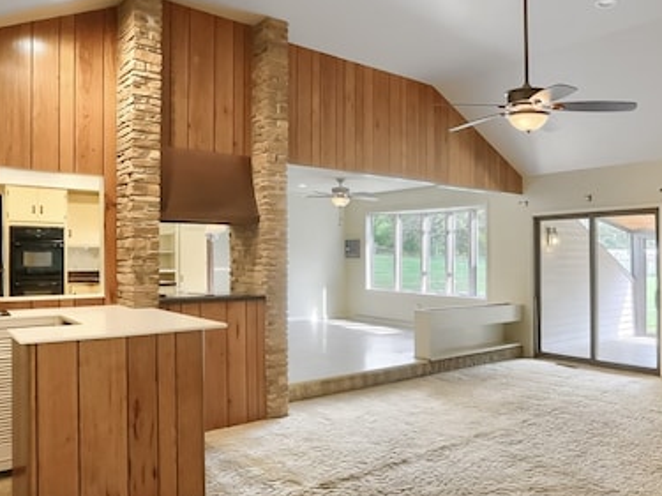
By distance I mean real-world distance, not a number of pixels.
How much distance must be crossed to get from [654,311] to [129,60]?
6391 millimetres

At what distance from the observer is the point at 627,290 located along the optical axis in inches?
280

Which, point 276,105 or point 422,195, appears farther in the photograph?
point 422,195

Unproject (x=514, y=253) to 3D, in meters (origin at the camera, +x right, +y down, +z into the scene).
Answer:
(2.82, 0.08, 8.18)

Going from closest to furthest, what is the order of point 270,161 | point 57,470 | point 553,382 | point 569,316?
point 57,470 < point 270,161 < point 553,382 < point 569,316

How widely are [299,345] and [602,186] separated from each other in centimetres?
495

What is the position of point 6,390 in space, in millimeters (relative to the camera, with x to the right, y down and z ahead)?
(-2115, 946, 3999)

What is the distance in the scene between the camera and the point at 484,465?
3.80 meters

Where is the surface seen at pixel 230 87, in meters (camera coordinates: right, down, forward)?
(-0.88, -1.46, 5.20)

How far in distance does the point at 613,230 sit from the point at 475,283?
10.2ft

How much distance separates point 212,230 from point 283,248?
173 inches

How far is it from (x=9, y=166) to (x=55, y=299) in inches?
40.4

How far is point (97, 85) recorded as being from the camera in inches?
185

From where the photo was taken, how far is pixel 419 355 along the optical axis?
7.07 m

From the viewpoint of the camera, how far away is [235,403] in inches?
199

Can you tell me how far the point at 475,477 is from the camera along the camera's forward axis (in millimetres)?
3593

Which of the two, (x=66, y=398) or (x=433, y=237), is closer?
(x=66, y=398)

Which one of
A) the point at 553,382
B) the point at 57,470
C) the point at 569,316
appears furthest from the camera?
the point at 569,316

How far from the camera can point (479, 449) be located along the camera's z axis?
163 inches

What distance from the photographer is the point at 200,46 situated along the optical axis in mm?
5042

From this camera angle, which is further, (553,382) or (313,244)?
(313,244)

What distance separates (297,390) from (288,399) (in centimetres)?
21

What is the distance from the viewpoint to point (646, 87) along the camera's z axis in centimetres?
538
